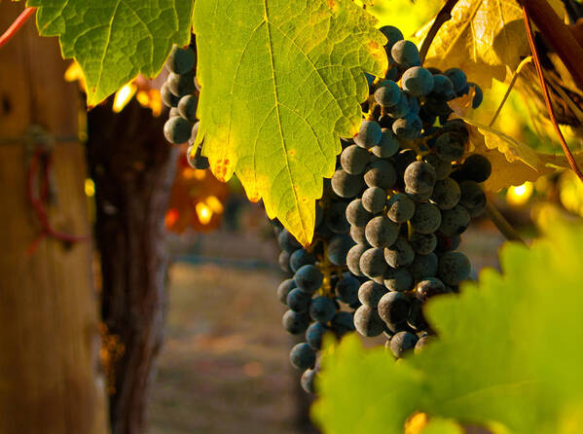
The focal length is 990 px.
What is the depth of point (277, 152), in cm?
37.6
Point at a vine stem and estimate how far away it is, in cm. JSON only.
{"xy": [510, 88], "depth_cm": 40.8}
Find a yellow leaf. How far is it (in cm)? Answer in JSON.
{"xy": [505, 152], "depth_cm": 37.1}
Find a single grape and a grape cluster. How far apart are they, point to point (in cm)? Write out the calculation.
Single grape: at (394, 308), depth ≈ 38.9 cm
Grape cluster: at (408, 196), depth ≈ 39.0 cm
Offset across the image ≈ 4.5 cm
Depth offset = 39.0 − 38.9 = 0.1 cm
Distance = √(offset across the image² + depth offset²) = √(4.5² + 0.1²) = 4.5 cm
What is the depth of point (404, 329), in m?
0.399
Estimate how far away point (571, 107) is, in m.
0.428
